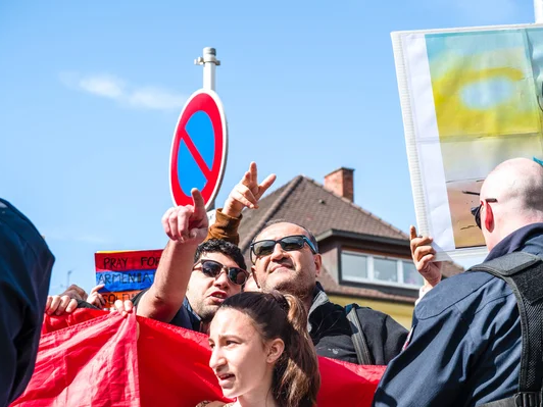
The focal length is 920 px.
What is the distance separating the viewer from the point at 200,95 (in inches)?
254

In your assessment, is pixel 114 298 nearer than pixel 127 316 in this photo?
No

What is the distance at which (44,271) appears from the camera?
2.20 m

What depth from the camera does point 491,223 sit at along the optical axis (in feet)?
12.9

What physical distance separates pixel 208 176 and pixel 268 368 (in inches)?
92.7

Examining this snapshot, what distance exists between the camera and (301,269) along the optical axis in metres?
5.40

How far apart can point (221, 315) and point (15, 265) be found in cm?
210

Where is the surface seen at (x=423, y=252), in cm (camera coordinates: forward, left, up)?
(493, -81, -26)

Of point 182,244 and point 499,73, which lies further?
point 499,73

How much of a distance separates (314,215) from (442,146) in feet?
92.7

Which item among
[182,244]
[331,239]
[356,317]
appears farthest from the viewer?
[331,239]

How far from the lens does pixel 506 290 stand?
342 cm

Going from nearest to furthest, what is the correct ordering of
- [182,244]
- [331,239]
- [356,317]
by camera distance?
1. [182,244]
2. [356,317]
3. [331,239]

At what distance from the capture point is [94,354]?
4253 mm

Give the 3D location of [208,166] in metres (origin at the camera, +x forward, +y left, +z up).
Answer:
(6.16, 0.42, 0.25)

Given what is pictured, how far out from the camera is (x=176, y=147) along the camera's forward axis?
6.62 metres

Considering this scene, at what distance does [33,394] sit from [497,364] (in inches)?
81.0

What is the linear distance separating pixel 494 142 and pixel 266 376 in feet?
7.12

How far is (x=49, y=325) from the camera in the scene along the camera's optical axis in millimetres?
4349

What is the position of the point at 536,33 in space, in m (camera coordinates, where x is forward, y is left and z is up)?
(5.48, -1.58, 1.02)

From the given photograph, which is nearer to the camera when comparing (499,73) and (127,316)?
(127,316)

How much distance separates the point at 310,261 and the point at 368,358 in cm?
90

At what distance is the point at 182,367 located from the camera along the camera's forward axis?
171 inches
